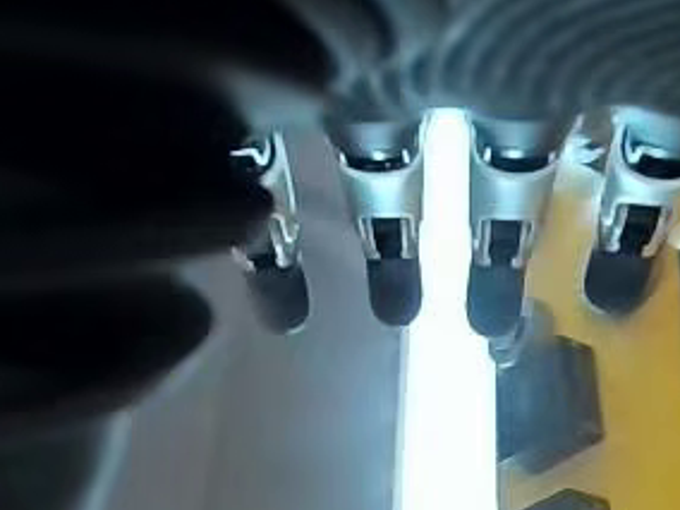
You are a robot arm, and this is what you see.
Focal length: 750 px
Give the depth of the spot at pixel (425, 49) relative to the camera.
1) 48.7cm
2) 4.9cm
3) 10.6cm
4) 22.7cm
3

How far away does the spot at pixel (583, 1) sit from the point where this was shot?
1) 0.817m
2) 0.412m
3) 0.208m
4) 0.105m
4

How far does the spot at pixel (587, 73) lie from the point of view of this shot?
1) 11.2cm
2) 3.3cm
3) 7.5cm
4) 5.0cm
1

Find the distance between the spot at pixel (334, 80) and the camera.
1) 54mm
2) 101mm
2

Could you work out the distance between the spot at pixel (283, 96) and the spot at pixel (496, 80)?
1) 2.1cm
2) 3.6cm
2

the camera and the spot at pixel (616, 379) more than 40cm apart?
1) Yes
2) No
1

